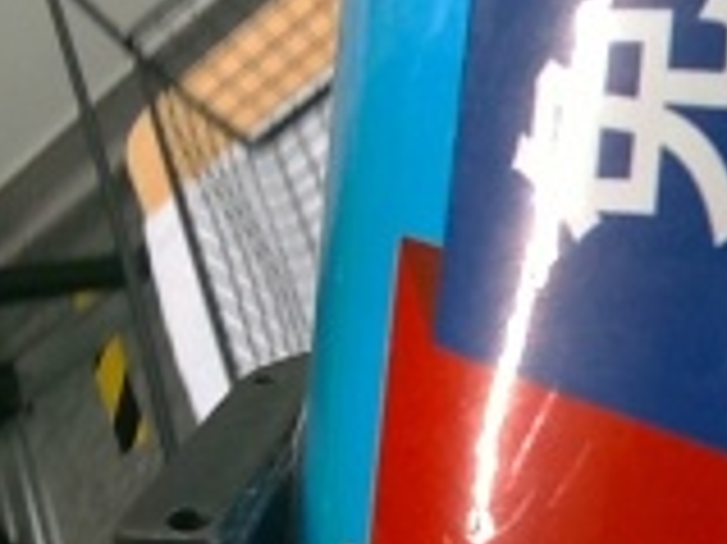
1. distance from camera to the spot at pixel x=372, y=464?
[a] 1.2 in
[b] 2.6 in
[b] 2.6 in
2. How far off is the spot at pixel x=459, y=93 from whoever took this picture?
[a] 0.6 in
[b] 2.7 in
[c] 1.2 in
[b] 2.7 in
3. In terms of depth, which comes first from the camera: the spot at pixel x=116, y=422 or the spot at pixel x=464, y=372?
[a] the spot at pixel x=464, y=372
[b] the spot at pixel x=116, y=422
[a] the spot at pixel x=464, y=372
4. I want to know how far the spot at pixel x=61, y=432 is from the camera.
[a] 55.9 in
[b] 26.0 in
[a] 55.9 in
